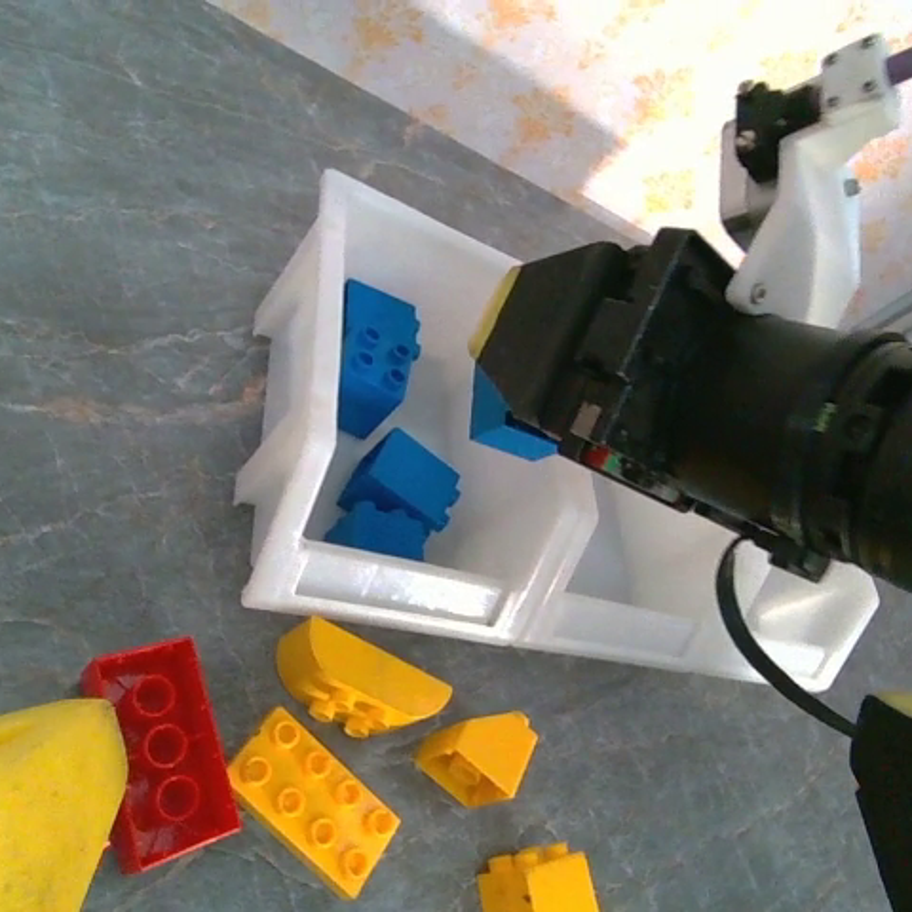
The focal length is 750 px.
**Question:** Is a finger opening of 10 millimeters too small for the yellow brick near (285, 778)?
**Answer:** Yes

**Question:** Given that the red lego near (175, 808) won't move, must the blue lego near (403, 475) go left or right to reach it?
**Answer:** Left

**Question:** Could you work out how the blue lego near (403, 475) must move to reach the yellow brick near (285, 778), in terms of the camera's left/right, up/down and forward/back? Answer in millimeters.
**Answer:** Left 36 millimeters / down 104 millimeters / back 64 millimeters

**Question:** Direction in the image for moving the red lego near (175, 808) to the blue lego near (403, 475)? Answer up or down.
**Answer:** Up

